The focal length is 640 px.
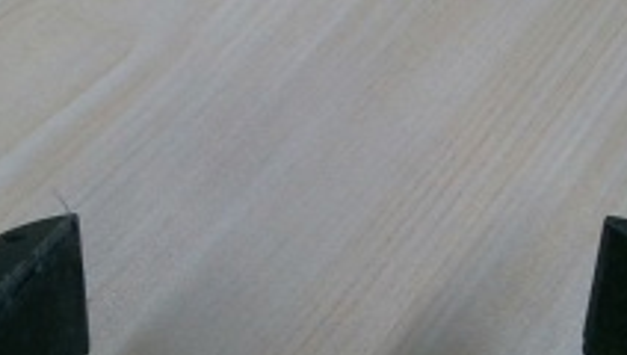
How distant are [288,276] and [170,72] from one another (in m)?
0.055

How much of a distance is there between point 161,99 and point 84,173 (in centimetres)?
2.4

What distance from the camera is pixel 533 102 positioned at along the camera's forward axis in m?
0.152

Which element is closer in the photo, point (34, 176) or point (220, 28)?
point (34, 176)

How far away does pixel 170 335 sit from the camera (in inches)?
4.64

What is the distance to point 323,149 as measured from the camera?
0.460 feet

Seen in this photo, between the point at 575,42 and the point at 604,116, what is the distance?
21mm

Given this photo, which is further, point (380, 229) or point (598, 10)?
point (598, 10)

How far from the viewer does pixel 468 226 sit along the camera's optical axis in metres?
0.135

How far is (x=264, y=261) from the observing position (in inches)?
4.99

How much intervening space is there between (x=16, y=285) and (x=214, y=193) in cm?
6.2

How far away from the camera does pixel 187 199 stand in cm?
13.1

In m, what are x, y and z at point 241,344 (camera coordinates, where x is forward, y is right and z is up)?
(0.119, -0.014, -0.031)

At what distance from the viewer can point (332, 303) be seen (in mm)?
124

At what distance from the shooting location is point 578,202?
14.1cm

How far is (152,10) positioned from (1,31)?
0.114 feet

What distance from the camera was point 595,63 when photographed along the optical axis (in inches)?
6.26

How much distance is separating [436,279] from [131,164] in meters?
0.067

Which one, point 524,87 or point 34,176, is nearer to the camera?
point 34,176

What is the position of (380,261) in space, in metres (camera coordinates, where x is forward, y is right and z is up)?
(0.129, 0.013, -0.017)

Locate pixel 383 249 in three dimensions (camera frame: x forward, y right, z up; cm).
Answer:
(13.1, 1.4, -1.5)
